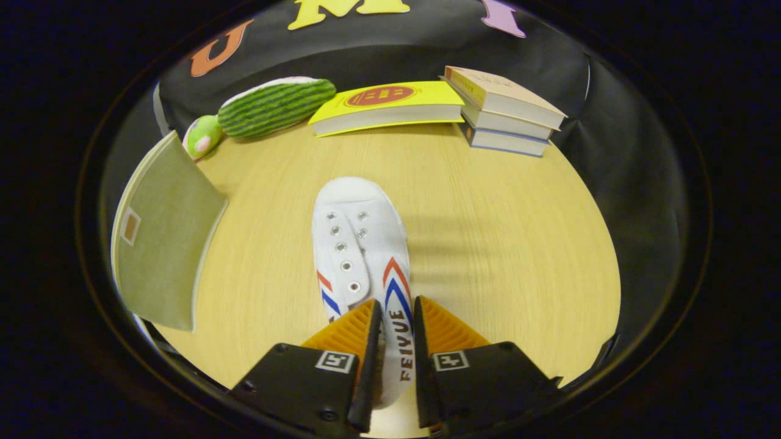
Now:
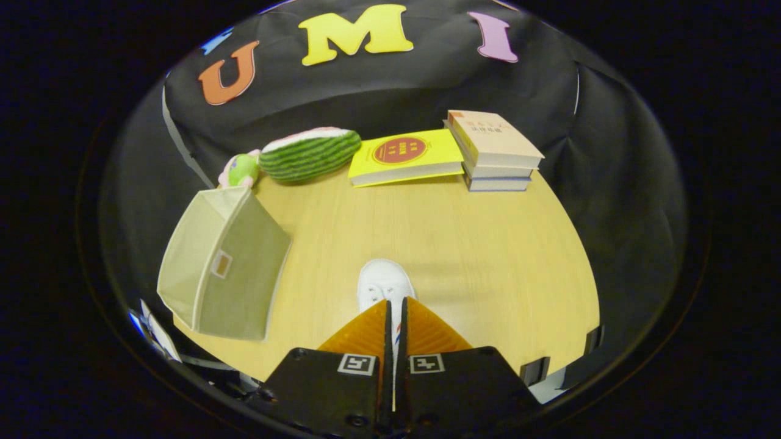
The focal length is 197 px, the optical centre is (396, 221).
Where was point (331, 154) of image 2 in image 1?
[292, 100]
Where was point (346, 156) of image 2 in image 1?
[313, 104]
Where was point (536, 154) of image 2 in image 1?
[556, 110]
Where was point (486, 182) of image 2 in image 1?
[494, 135]
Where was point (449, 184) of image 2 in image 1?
[443, 136]
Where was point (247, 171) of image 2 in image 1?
[206, 131]
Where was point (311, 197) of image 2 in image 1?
[264, 152]
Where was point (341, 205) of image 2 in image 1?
[293, 157]
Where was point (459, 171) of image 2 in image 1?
[457, 118]
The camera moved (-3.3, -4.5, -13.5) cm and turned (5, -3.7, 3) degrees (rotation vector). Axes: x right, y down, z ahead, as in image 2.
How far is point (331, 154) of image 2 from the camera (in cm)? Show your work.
Same point in image 1: (292, 100)
Lens distortion: too large to triangulate
Estimated depth ≈ 43.9 cm
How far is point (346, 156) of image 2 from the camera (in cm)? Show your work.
Same point in image 1: (313, 104)
Lens distortion: too large to triangulate
Estimated depth ≈ 47.9 cm
